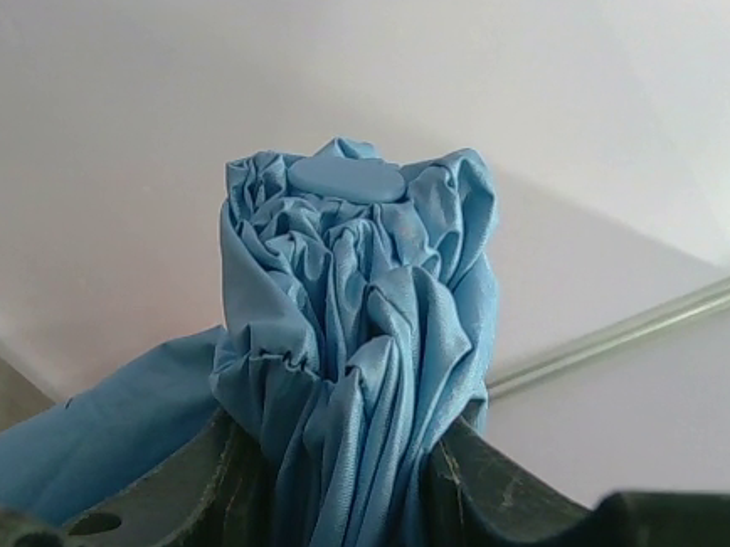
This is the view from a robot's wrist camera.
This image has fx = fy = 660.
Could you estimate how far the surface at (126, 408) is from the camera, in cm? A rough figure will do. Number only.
13
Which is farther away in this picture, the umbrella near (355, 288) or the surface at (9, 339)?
surface at (9, 339)
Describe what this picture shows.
A dark gripper holds a gathered bundle of shiny blue fabric, with a flat blue piece sticking out to the left, against a pale background.
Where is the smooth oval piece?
The smooth oval piece is on top of the bunched blue fabric.
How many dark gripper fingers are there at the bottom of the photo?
Two fingers
